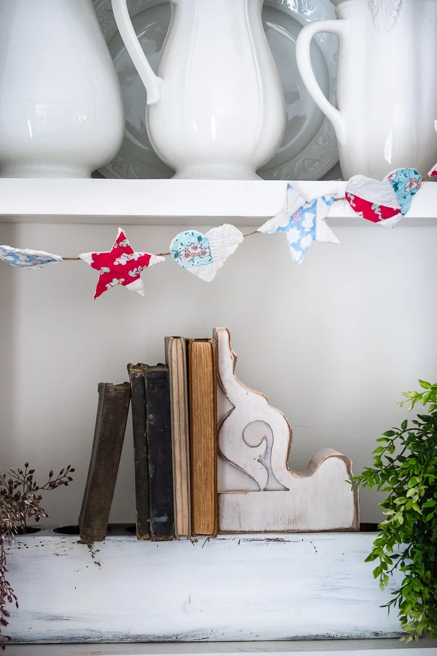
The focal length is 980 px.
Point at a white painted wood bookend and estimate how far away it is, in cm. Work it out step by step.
Pixel: (268, 470)
Opposite edges: (213, 332), (318, 528)
Apparent size = √((318 − 213)² + (528 − 332)²) = 222 px
Physical size ≈ 22.4 cm
Distance from the camera = focal length × physical size / apparent size = 980 × 22.4 / 222 = 98.9 cm
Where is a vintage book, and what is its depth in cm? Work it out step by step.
Pixel: (202, 435)
Opposite edges: (201, 339), (205, 535)
Apparent size = √((205 − 201)² + (535 − 339)²) = 196 px
Physical size ≈ 19.1 cm
Distance from the camera = focal length × physical size / apparent size = 980 × 19.1 / 196 = 95.5 cm
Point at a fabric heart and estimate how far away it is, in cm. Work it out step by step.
Pixel: (383, 195)
Opposite edges: (349, 204), (420, 186)
Apparent size = √((420 − 349)² + (204 − 186)²) = 73 px
Physical size ≈ 6.9 cm
Distance from the camera = focal length × physical size / apparent size = 980 × 6.9 / 73 = 92.6 cm
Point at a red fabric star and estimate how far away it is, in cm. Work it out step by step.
Pixel: (120, 265)
Opposite edges: (81, 259), (164, 258)
Apparent size = √((164 − 81)² + (259 − 258)²) = 83 px
Physical size ≈ 7.8 cm
Distance from the camera = focal length × physical size / apparent size = 980 × 7.8 / 83 = 92.1 cm
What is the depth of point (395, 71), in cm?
93.8
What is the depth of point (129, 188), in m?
0.914
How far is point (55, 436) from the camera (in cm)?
109.2
